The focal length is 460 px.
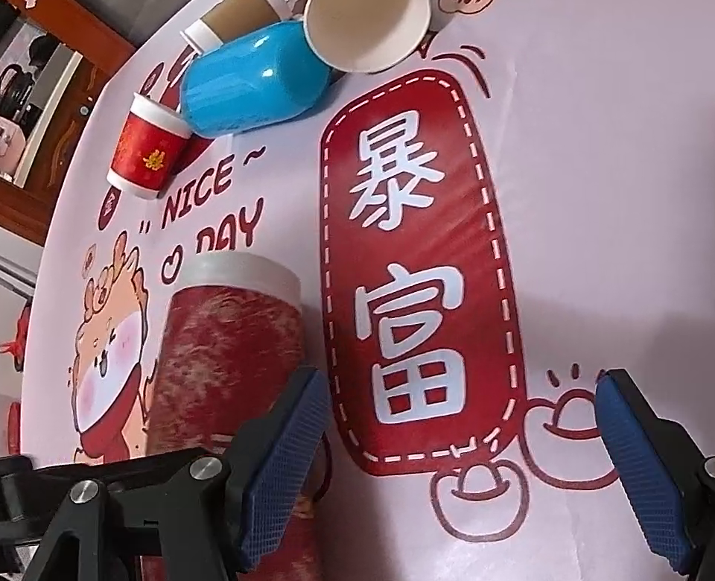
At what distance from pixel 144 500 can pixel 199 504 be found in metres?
0.018

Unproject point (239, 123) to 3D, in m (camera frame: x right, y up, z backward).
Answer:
(-0.087, 0.113, -0.299)

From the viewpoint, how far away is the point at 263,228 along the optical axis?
0.933 feet

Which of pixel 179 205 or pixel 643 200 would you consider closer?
pixel 643 200

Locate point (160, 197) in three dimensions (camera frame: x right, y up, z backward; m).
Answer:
(-0.188, 0.082, -0.395)

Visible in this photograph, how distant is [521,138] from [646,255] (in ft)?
0.270

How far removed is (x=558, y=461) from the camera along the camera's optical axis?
14.9 centimetres

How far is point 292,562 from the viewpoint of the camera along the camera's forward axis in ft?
0.525

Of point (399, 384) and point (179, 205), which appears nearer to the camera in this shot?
point (399, 384)

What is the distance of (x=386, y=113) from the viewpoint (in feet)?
0.827

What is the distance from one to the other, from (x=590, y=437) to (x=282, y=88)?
9.80 inches

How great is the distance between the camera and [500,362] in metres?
0.173

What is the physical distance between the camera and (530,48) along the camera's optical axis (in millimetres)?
208

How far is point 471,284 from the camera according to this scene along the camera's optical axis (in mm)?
191

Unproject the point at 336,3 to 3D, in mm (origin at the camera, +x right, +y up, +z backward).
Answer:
(-20, 164, -229)

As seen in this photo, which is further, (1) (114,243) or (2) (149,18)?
(2) (149,18)

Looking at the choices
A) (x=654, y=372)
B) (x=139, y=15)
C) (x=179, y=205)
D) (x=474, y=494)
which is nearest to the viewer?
(x=654, y=372)

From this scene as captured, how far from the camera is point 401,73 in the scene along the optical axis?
257mm

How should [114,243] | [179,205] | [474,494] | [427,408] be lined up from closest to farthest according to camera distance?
1. [474,494]
2. [427,408]
3. [179,205]
4. [114,243]

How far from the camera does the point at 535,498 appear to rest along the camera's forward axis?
0.492ft

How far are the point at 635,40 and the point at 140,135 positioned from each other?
1.213 ft

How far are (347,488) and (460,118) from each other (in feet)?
0.623

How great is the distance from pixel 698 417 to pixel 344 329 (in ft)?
0.528
